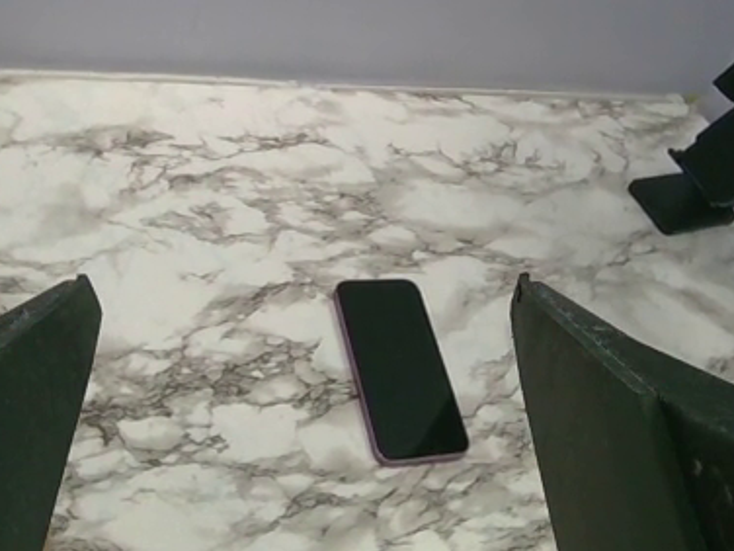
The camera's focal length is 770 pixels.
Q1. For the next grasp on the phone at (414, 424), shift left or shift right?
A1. Right

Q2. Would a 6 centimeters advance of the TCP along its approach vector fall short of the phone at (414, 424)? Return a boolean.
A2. True

